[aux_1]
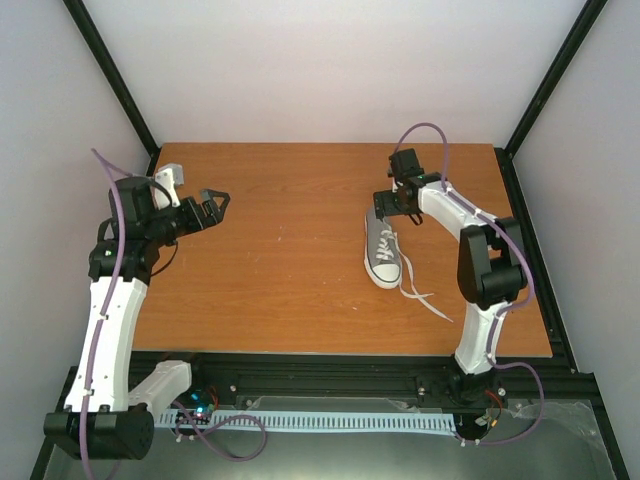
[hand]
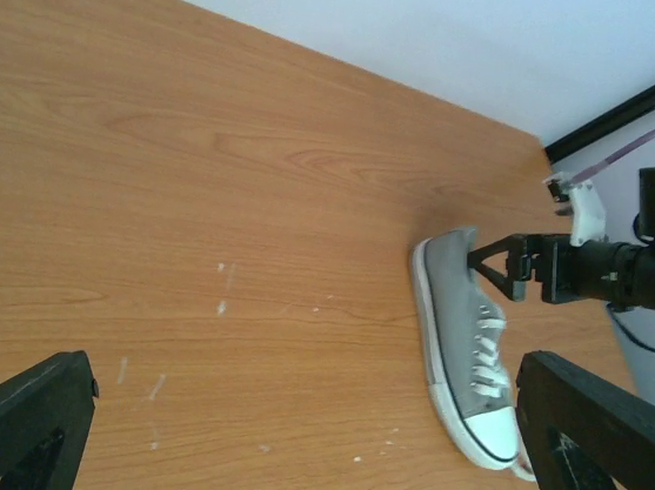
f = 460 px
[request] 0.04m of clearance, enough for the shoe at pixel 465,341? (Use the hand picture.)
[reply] no
